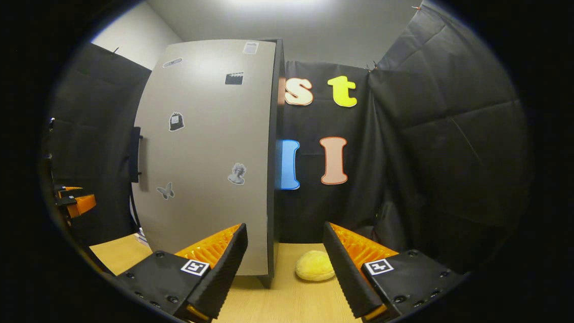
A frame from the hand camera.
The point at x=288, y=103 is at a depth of 907 mm.
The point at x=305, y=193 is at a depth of 876 mm.
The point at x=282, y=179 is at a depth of 825 mm.
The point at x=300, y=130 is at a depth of 900 mm.
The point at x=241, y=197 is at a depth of 322 mm.
